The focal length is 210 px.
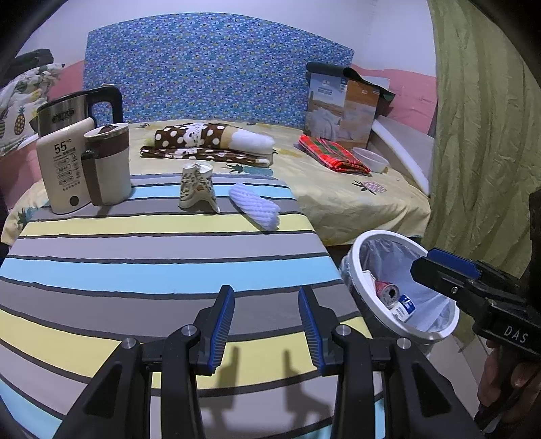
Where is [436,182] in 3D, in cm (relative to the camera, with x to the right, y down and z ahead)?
(81.5, -26.8, 74.0)

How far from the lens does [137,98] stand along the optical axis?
90.7cm

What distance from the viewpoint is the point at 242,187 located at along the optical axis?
0.340m

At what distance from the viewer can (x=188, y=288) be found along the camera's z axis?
0.209 meters

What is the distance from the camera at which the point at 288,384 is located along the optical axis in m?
0.149

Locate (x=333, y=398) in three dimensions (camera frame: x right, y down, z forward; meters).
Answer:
(0.059, 0.146, 0.140)

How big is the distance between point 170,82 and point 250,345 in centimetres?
143.5

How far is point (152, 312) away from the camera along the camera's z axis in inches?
6.94

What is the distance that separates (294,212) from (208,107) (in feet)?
3.896

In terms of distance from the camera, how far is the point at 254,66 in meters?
1.017

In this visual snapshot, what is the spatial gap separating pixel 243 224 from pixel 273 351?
7.57 inches

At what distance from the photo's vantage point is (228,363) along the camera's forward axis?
0.157m

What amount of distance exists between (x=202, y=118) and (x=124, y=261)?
1276 millimetres

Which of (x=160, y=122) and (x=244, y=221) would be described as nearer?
(x=244, y=221)

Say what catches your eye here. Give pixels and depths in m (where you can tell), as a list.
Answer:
- bed (354, 192): 0.689 m
- crumpled white plastic bottle (254, 206): 0.308 m
- red plaid cloth (332, 153): 0.905 m
- white bin (447, 330)
- striped table (168, 270): 0.221 m
- steel kettle (78, 108)

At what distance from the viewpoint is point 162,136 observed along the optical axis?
2.010 feet

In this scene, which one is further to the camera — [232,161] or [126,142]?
[232,161]
